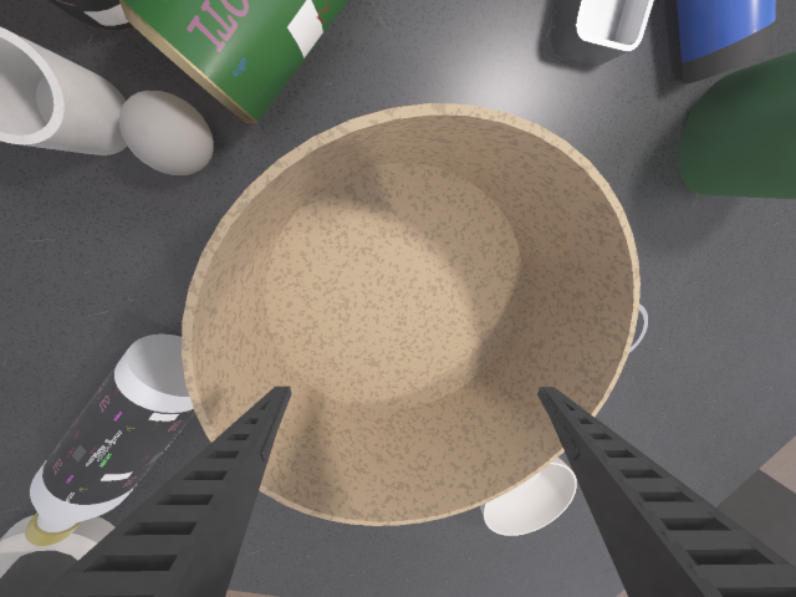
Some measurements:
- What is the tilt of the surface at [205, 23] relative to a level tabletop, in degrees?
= 14
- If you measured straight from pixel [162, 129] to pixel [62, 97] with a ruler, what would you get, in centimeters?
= 4
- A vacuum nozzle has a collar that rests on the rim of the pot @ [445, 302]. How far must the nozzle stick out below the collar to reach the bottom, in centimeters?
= 10
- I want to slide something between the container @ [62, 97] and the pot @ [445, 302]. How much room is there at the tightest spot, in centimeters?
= 9
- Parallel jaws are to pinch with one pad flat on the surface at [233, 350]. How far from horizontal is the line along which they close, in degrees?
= 5
